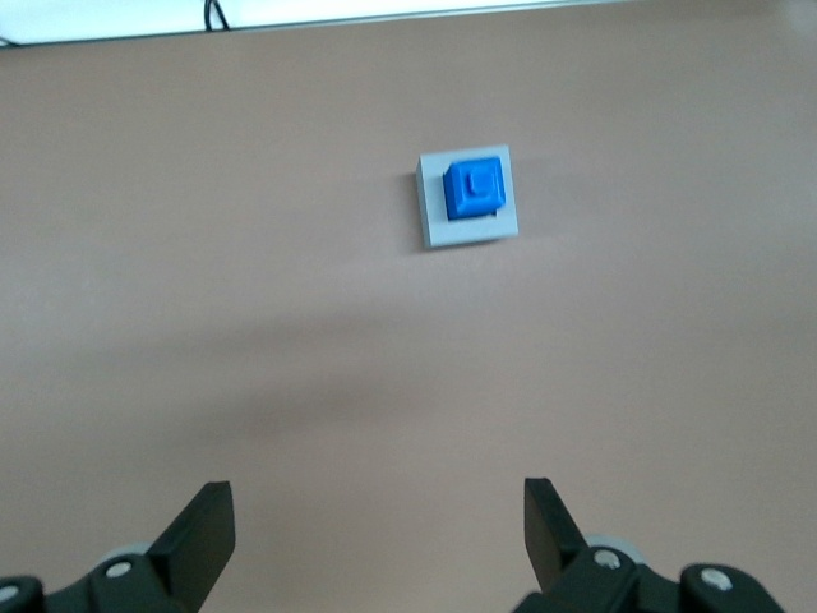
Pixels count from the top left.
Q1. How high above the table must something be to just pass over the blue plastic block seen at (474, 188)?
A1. 13.8 cm.

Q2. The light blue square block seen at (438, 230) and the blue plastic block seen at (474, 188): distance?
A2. 7.6 cm.

